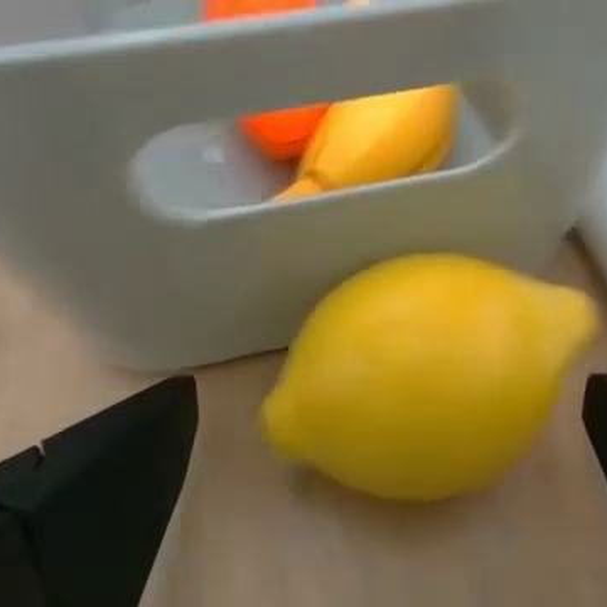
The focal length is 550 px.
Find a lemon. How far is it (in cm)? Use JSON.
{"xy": [437, 346], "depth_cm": 8.4}
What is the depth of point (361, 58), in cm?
6.6
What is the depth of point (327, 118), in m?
0.137
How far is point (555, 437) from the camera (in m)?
0.115
